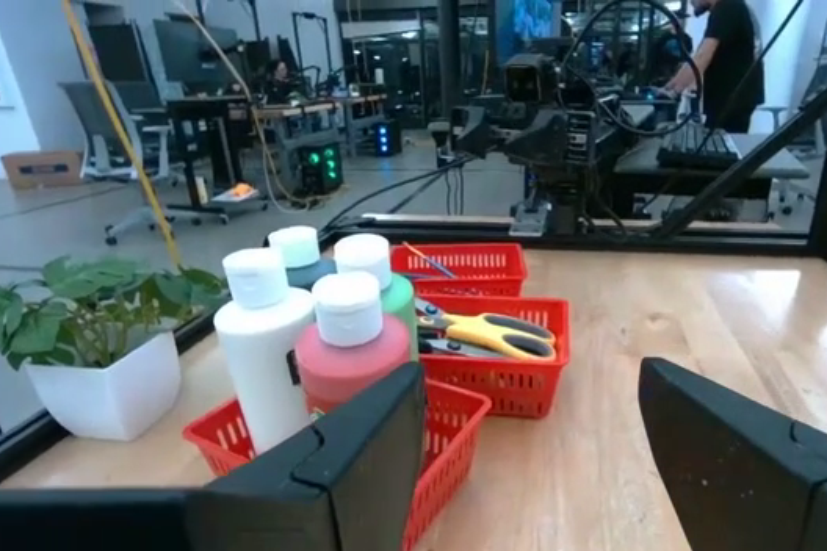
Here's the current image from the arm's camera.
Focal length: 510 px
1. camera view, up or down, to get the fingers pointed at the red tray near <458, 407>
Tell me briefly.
Move down in the image.
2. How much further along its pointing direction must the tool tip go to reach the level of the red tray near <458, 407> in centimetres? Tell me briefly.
18.3 centimetres along the approach axis.
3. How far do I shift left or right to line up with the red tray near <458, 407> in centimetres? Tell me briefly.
Estimate: 2.6 centimetres to the left.
